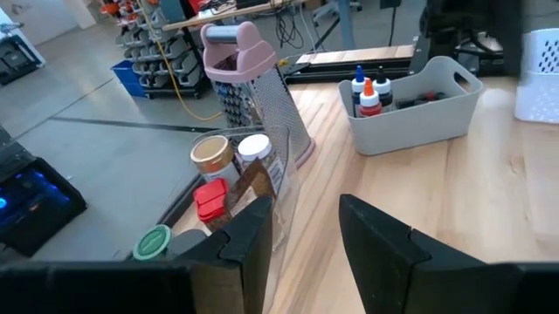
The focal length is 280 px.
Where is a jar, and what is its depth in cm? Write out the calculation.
Pixel: (212, 153)
Edges: (204, 139), (224, 178)
Size in the image = √((224 − 204)² + (178 − 139)²) = 44 px
Actual size ≈ 6.7 cm
Distance = focal length × actual size ÷ size in the image = 280 × 6.7 ÷ 44 = 42.6 cm
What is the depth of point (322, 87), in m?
0.690
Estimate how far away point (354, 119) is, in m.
0.423
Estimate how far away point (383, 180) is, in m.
0.423
